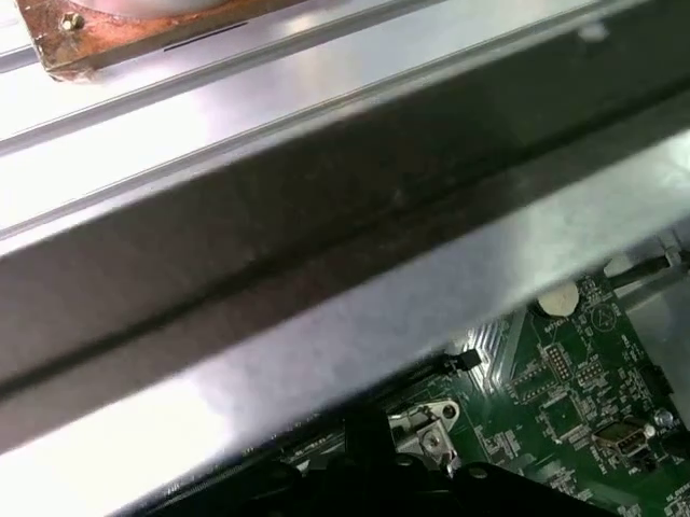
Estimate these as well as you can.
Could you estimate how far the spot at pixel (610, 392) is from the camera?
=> 0.190 m, roughly.
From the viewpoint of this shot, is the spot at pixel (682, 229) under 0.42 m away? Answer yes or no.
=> Yes
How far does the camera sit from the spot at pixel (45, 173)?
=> The depth is 0.191 m.
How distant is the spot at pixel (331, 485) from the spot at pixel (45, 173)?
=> Close to 0.186 m.
